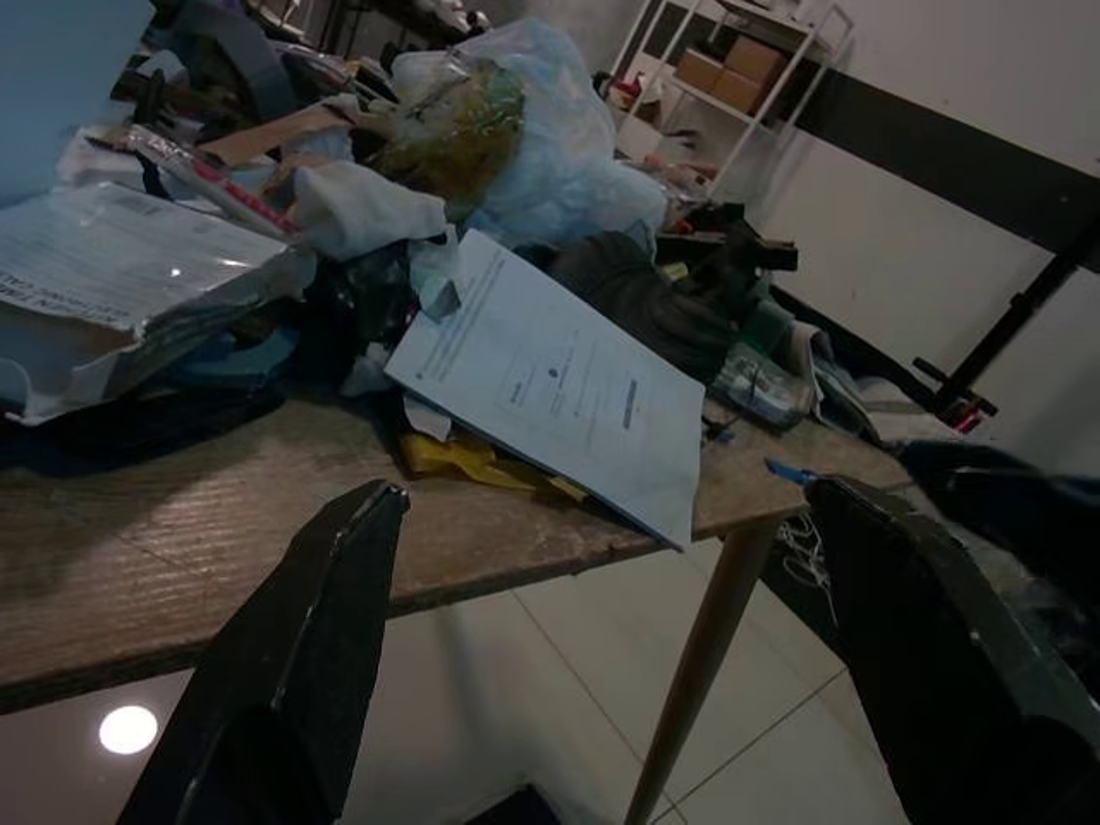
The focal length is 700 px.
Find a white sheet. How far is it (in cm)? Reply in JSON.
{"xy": [552, 378], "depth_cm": 33.4}
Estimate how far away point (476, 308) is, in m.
0.327
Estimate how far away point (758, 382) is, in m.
0.504
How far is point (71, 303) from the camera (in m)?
0.205
